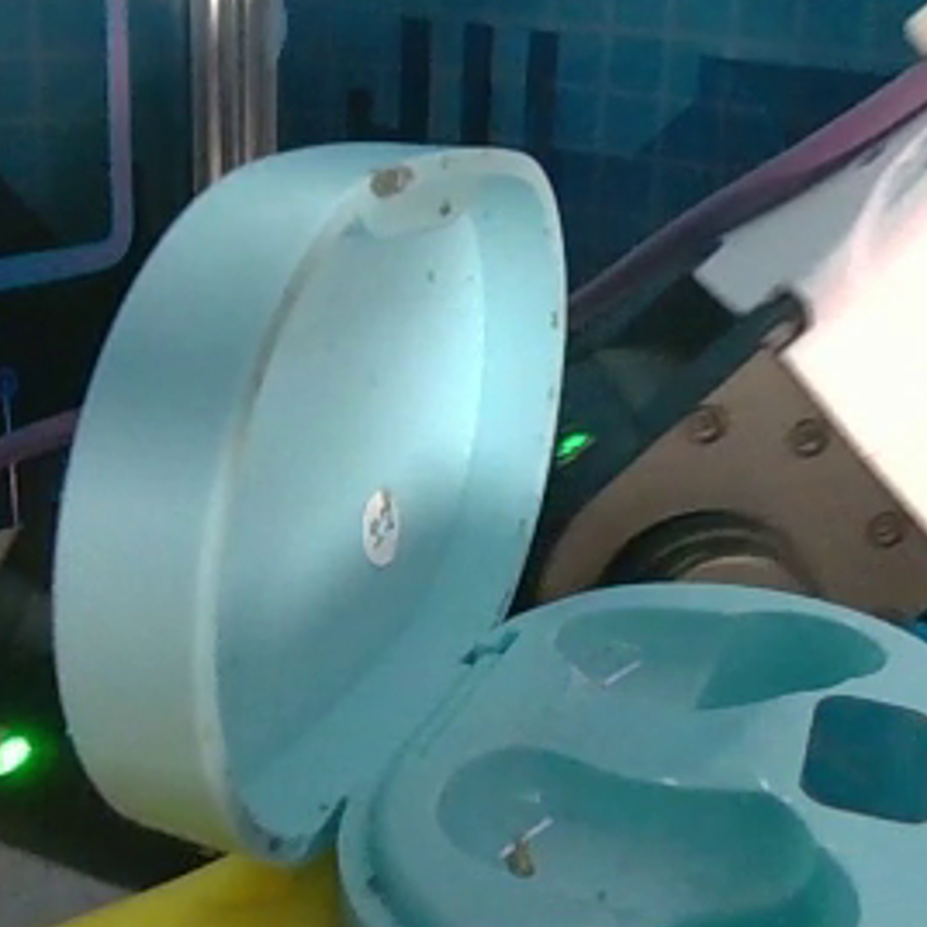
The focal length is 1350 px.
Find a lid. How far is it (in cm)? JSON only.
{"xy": [309, 454], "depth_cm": 8.4}
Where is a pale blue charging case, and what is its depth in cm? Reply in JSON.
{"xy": [686, 849], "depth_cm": 7.6}
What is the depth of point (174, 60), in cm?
82.8
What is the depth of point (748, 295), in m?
0.23
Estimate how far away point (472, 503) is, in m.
0.11
